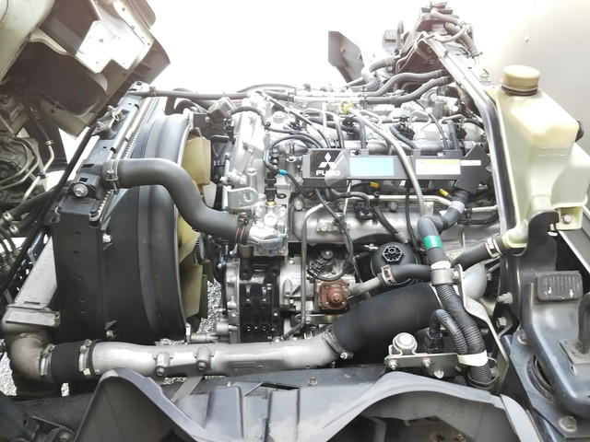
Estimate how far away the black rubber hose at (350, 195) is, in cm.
93.0
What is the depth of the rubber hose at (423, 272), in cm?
88.0
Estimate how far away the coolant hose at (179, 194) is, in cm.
95.0
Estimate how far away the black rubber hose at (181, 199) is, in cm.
95.0
